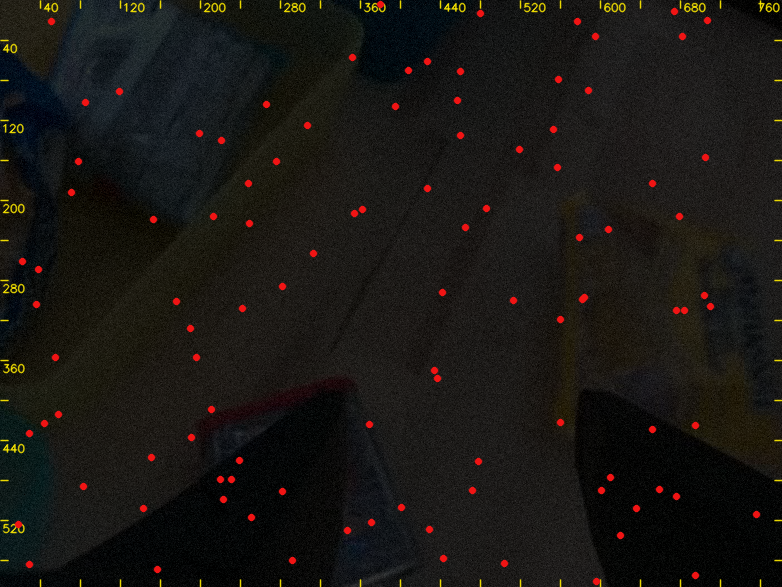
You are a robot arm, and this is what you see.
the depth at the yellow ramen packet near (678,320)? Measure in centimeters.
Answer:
36.2 centimeters
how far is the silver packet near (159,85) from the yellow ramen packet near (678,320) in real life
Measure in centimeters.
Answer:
27.9 centimeters
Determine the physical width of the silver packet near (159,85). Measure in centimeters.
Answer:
9.9 centimeters
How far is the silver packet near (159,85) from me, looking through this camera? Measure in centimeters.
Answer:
34.4 centimeters
